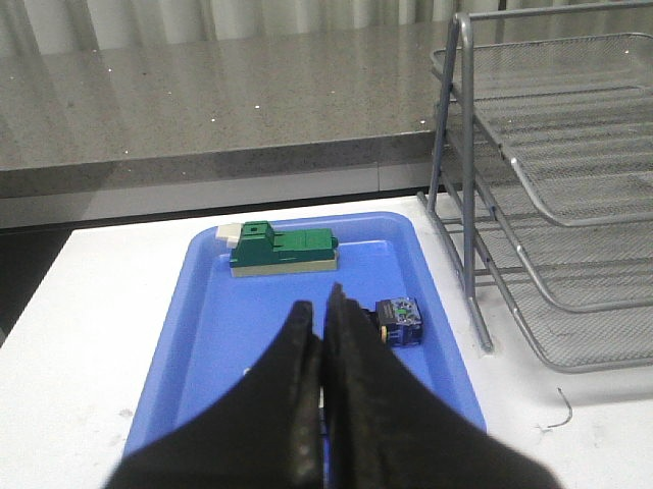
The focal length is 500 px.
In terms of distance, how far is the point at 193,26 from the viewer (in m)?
1.138

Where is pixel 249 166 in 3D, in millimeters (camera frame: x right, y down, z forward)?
(-102, -72, 653)

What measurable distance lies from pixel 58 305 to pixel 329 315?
1.730 feet

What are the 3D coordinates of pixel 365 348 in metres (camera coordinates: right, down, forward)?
(0.007, 0.024, 0.094)

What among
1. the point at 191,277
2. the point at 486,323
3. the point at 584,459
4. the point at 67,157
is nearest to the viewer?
the point at 584,459

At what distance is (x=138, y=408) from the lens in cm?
39.4

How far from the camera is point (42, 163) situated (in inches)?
25.26

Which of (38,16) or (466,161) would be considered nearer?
(466,161)

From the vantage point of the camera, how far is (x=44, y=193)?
2.151 ft

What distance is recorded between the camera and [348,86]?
32.06 inches

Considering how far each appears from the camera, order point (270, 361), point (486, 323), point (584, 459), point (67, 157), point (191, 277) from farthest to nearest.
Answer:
point (67, 157)
point (191, 277)
point (486, 323)
point (584, 459)
point (270, 361)

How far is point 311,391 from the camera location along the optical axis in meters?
0.091

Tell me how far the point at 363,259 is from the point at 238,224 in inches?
5.83

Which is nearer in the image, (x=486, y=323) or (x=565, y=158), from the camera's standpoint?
(x=565, y=158)

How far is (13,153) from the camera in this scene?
674 mm

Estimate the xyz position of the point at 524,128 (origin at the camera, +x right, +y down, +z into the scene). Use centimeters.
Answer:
(18.7, -8.8, 47.6)

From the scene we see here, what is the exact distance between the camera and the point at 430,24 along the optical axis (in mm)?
1120

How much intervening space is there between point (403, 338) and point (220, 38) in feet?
3.026

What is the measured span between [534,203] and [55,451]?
41.3 centimetres

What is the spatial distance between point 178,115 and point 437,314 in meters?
0.504

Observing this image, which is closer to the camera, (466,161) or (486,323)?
(466,161)

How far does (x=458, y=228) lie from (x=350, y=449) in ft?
1.791

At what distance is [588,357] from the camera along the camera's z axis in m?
0.436
